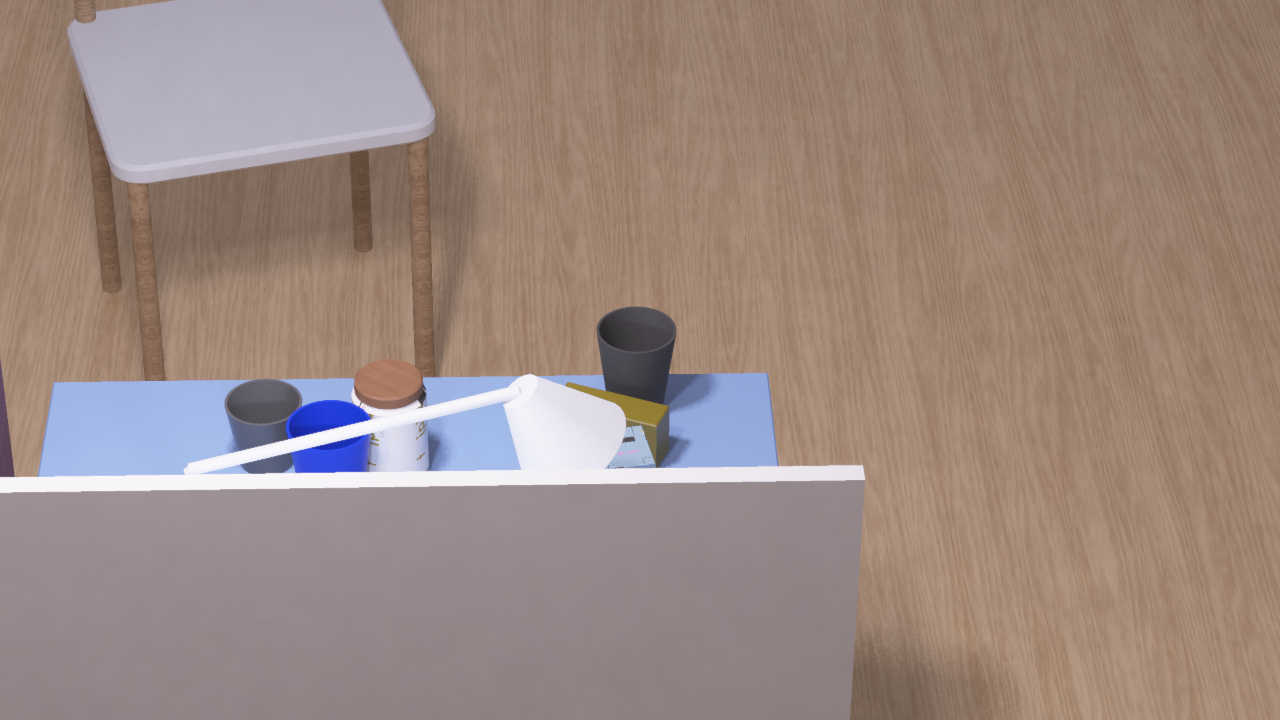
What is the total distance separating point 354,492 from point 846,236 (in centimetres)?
242.7

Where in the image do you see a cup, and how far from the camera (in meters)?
(262, 420), 3.696 meters

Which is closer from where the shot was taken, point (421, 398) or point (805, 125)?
point (421, 398)

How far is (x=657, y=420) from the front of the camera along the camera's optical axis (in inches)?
143.86

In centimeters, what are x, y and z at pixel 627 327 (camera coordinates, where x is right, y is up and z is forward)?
(-1.4, 3.5, 376.1)

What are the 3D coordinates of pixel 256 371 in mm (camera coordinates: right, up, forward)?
(-548, -16, 4922)

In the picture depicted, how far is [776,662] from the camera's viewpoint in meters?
2.999

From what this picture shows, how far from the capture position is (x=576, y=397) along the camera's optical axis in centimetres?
324.9

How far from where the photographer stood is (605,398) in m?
3.684

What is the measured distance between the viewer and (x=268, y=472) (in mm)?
3663

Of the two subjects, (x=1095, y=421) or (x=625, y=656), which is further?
(x=1095, y=421)

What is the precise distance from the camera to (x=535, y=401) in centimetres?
322.2

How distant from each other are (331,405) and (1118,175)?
208.6 centimetres

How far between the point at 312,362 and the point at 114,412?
119.2cm

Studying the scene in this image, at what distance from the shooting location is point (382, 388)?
3.589 meters

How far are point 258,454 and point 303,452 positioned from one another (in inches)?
11.87

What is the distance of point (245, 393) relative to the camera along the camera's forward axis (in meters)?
3.674

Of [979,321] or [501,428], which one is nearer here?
[501,428]
